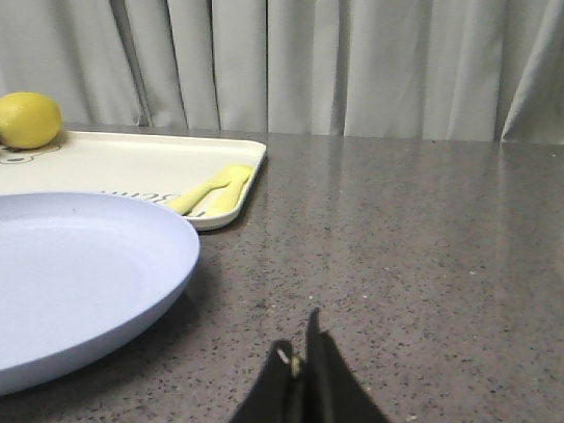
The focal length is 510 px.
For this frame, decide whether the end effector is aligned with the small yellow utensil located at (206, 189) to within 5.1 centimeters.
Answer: no
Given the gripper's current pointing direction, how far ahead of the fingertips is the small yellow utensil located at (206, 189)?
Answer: 14.9 inches
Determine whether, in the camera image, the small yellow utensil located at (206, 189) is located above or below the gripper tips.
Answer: above
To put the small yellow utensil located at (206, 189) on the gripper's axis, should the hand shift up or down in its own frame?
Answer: down
